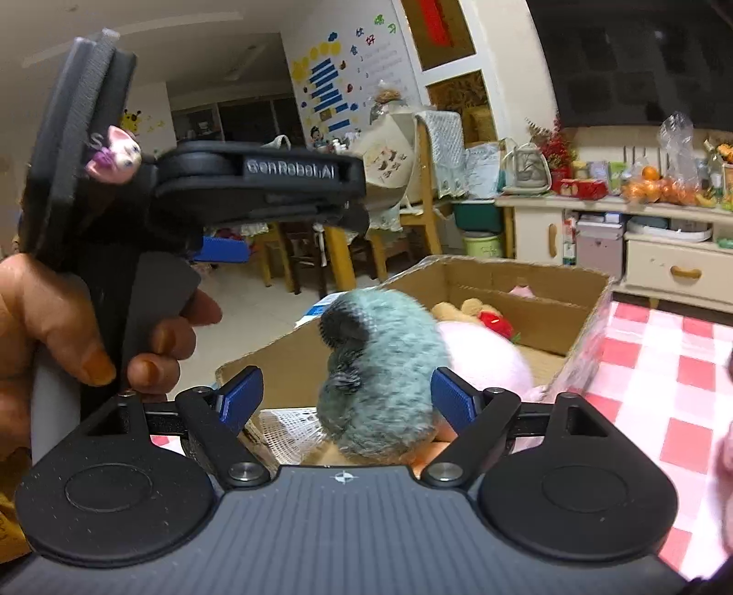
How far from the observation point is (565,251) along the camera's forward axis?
114.2 centimetres

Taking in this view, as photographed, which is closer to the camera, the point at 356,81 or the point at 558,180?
the point at 558,180

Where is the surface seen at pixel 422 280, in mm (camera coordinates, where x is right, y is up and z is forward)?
(85, 11, 389)

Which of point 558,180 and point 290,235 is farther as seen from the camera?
point 290,235

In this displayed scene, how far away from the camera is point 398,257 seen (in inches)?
83.05

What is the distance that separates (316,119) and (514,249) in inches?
78.16

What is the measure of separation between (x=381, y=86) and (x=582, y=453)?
199.5 cm

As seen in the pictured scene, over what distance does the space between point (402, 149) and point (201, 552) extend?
59.06 inches

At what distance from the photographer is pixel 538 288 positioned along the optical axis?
302 millimetres

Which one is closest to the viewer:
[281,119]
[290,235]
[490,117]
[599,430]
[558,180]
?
[599,430]

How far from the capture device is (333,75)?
218.6 centimetres

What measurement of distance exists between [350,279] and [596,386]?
144.5 cm

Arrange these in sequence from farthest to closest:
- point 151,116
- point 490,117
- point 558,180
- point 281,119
point 281,119 > point 151,116 > point 490,117 > point 558,180

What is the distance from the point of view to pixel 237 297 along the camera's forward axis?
2.211 meters

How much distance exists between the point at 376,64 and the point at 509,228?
1.372 meters

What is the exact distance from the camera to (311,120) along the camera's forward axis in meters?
2.621

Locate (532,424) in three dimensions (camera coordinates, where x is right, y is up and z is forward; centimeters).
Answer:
(5.1, -3.8, 8.1)

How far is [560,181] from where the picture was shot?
1.095 m

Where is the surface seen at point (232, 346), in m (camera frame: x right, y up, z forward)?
(-0.556, -0.268, 1.546)

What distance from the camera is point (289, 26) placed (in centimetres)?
227.9

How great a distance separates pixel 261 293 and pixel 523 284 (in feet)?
6.510

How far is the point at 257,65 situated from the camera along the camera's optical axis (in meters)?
2.968
